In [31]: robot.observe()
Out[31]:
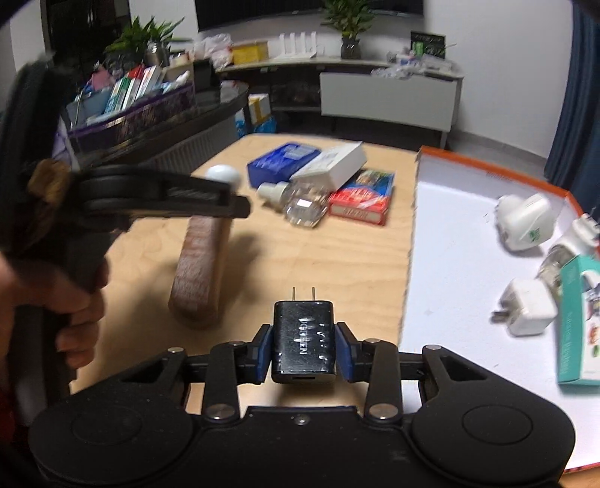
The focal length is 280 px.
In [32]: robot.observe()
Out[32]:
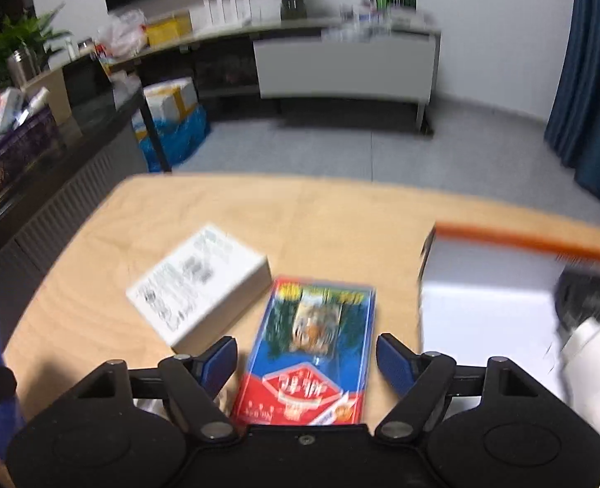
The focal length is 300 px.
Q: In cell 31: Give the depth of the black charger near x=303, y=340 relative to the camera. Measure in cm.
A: 12.6 cm.
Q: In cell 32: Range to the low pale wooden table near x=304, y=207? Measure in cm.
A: Somewhere near 24.8 cm.
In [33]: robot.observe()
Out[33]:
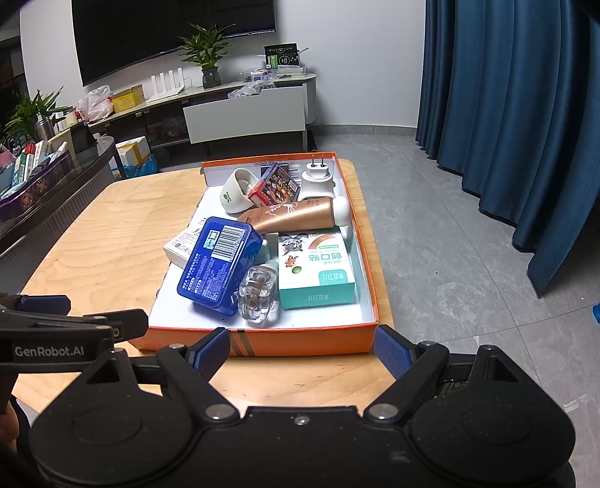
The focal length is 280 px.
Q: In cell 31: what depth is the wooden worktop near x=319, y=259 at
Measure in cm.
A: 24.7 cm from the camera.
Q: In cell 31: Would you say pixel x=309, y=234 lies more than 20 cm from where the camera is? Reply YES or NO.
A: YES.
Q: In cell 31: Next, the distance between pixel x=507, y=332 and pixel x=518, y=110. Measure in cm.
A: My estimate is 174.6 cm.
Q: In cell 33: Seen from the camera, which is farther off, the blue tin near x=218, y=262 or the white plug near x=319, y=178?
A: It would be the white plug.
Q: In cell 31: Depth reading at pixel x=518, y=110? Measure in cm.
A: Somewhere near 109.1 cm.
